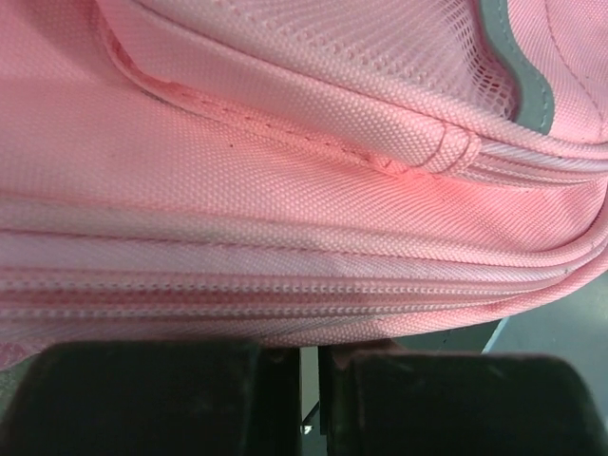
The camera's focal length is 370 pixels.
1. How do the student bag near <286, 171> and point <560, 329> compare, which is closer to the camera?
The student bag near <286, 171>.
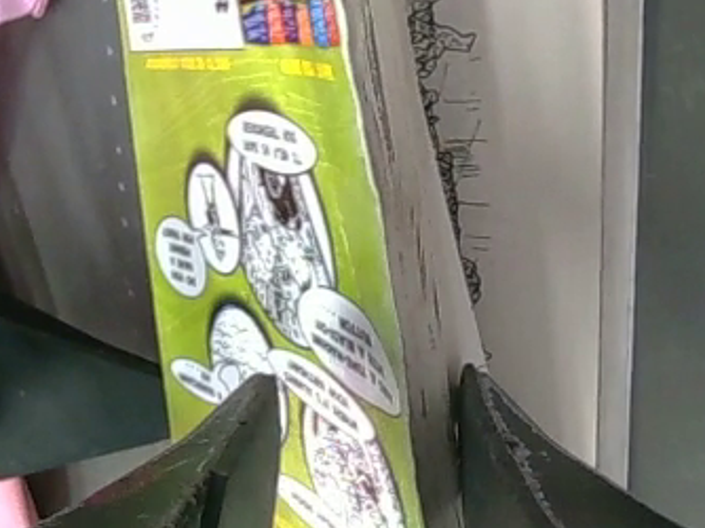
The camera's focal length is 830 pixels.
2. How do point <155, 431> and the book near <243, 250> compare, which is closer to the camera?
The book near <243, 250>.
